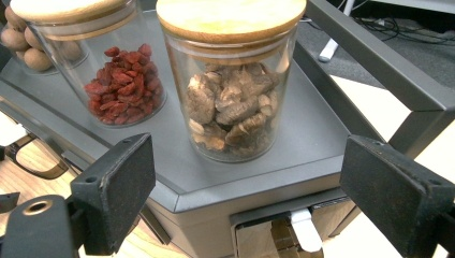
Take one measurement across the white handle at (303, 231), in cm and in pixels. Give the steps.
Real size ≈ 1.2 cm
Edge pixels: (296, 235), (315, 227)
Size in the image = √((315 - 296)² + (235 - 227)²) = 21 px
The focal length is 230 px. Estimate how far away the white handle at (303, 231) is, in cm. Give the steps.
Distance from the camera = focal length · real size / size in the image = 230 · 1.2 / 21 = 13.1 cm
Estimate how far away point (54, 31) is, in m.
0.122
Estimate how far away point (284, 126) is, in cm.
17.0
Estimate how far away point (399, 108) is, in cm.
34.4
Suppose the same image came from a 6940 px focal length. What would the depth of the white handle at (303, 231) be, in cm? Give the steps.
Distance from the camera = focal length · real size / size in the image = 6940 · 1.2 / 21 = 396.6 cm
